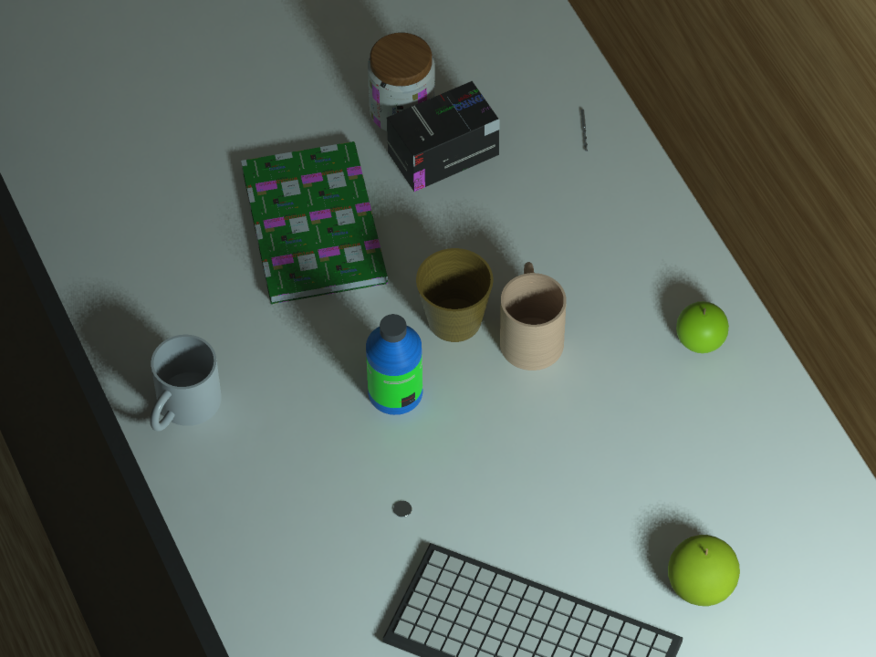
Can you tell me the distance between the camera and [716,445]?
320.8 cm

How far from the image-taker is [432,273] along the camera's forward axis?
10.747 feet

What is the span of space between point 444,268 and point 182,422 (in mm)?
356

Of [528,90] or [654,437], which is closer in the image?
[654,437]

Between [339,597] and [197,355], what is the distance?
0.341 m

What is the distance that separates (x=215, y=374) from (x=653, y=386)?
0.508 meters

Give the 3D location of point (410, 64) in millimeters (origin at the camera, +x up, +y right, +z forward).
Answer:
(319, -34, 3386)

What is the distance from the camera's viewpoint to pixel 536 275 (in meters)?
3.232

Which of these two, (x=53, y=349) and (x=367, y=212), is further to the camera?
(x=367, y=212)

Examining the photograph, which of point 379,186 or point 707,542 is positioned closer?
point 707,542

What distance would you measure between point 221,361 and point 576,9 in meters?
1.326

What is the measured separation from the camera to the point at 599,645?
304.8 cm

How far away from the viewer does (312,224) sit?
336.8 cm

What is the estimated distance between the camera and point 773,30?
3.678 metres

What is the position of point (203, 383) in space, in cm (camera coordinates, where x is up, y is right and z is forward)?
(-6.2, -26.5, 317.1)

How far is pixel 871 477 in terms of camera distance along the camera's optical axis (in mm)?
3183

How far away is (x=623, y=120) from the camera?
347.3cm
